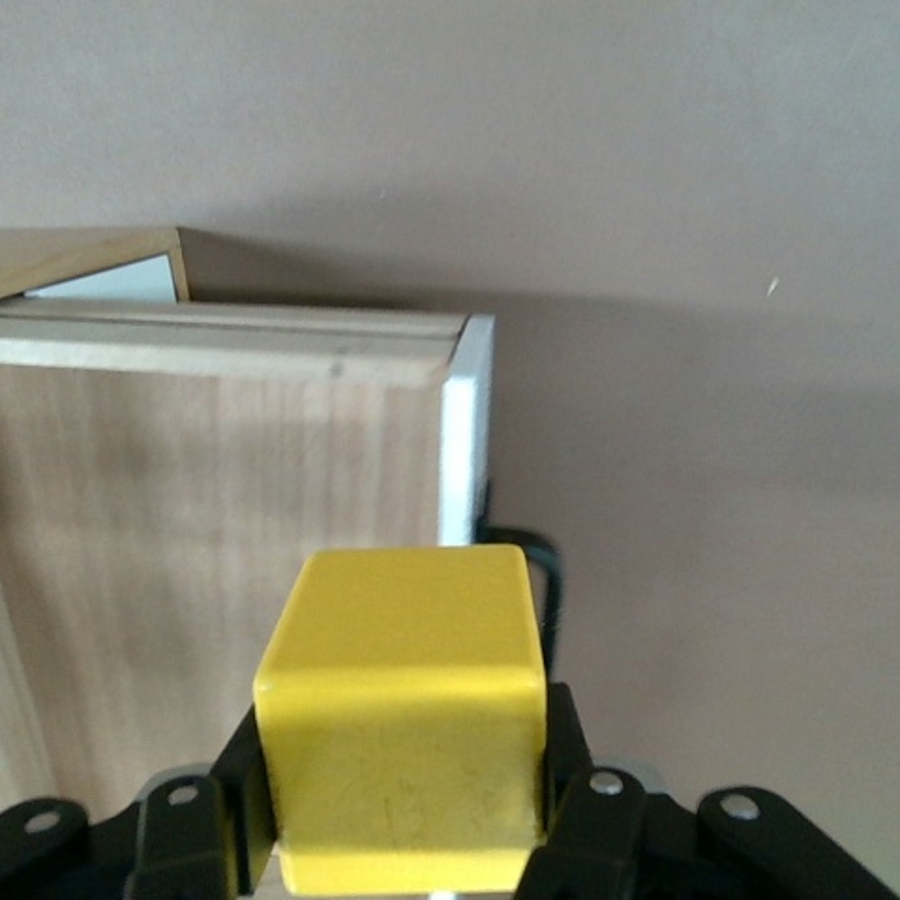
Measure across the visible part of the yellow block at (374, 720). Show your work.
Physical size ≈ 4.8 cm
Edge pixels: (260, 724), (545, 716)
Size in the image = √((545 − 260)² + (724 − 716)²) = 285 px
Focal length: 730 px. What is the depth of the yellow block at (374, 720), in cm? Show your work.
Distance from the camera = focal length × physical size ÷ size in the image = 730 × 4.8 ÷ 285 = 12.3 cm
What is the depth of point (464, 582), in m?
0.15
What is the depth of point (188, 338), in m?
0.24
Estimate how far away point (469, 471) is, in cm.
22.2
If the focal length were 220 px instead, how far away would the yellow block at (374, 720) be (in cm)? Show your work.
Distance from the camera = focal length × physical size ÷ size in the image = 220 × 4.8 ÷ 285 = 3.7 cm
